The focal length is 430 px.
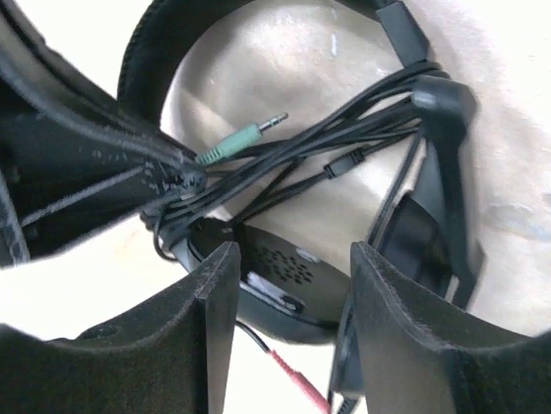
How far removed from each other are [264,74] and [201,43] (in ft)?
0.138

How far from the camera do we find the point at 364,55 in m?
0.200

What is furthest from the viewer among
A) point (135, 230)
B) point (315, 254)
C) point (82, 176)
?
point (135, 230)

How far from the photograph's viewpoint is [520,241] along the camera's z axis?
18.9cm

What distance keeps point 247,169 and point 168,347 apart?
12.9 centimetres

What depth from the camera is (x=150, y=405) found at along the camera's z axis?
62 millimetres

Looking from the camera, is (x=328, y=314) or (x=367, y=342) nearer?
(x=367, y=342)

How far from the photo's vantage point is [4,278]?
367mm

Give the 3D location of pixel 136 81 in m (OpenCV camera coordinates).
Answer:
(-0.070, -0.063, 0.219)

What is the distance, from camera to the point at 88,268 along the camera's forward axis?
319mm

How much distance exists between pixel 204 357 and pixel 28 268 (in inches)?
12.36

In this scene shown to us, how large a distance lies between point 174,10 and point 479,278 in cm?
17.9

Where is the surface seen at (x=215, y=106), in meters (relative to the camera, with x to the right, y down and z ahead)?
(-0.033, -0.056, 0.241)

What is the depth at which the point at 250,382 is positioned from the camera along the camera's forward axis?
0.913ft

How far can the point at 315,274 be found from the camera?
0.683 ft

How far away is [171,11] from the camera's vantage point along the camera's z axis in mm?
204

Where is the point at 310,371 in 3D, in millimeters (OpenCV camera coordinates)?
(21, 98, 256)

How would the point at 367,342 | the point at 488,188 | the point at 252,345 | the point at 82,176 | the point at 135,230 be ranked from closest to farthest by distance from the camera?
the point at 367,342
the point at 82,176
the point at 488,188
the point at 252,345
the point at 135,230

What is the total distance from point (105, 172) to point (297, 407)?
0.613ft

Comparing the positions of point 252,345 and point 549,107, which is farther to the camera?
point 252,345

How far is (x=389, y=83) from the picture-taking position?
6.23 inches

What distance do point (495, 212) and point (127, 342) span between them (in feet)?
0.580

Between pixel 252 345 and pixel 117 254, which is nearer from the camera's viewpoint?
pixel 252 345
